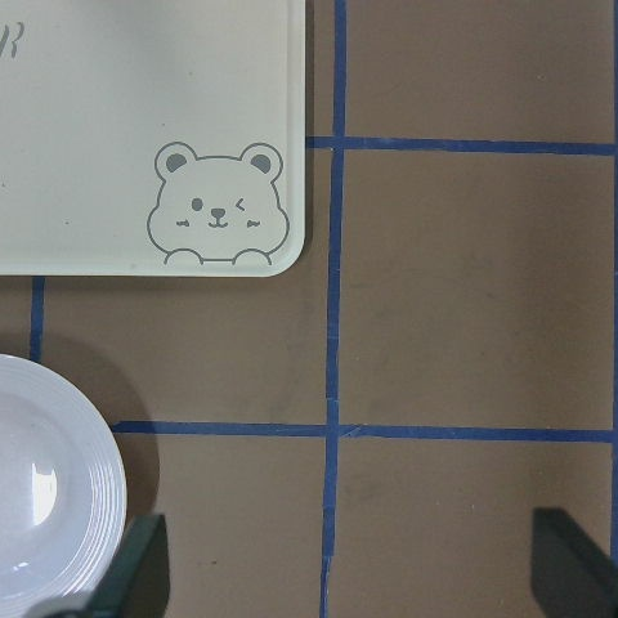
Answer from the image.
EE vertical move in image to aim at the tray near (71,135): up
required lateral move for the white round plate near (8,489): left
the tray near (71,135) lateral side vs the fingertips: left
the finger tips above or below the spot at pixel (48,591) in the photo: above
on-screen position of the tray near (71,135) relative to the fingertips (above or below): above
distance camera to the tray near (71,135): 498 millimeters
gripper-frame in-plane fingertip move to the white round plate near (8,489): left 252 millimeters and down 125 millimeters
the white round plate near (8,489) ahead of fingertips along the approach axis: 315 millimeters
